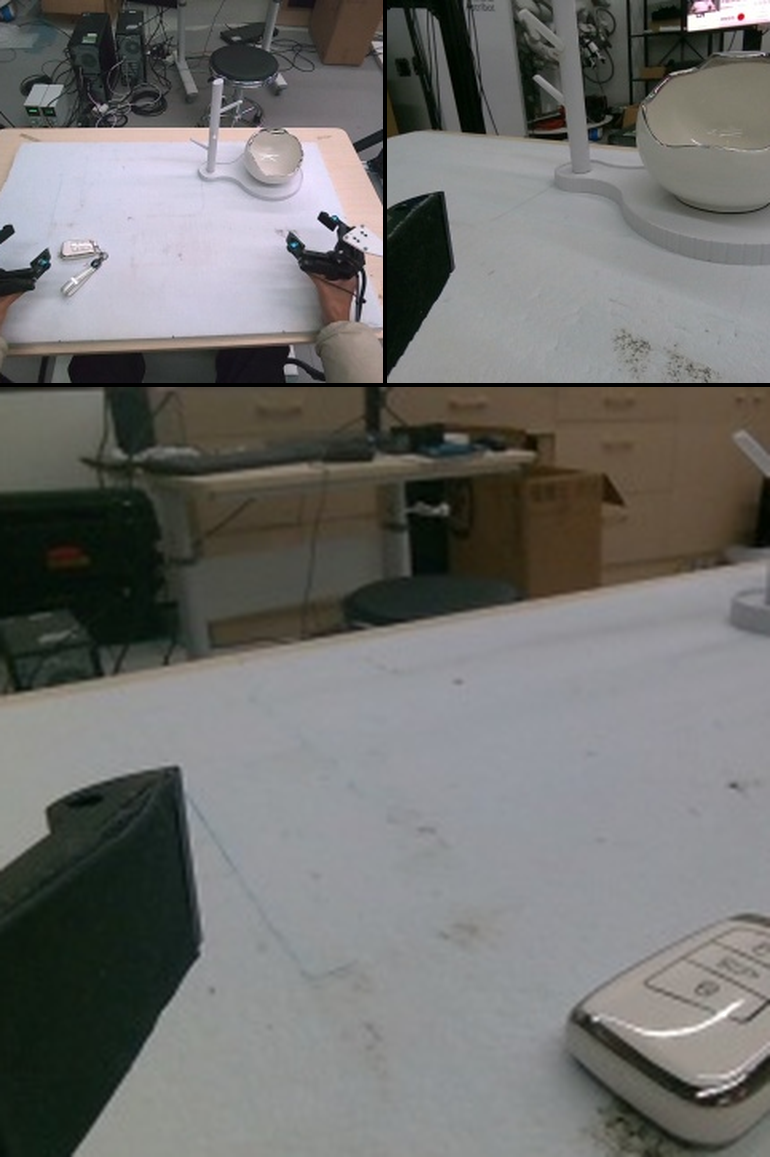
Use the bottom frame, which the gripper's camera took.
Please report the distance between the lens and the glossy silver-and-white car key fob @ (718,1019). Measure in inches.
6
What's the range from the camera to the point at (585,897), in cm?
22
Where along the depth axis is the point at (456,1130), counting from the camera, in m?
0.16
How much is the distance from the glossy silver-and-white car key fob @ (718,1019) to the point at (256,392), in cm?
246
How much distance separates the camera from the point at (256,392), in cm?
228
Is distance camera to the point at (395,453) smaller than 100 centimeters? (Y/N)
N
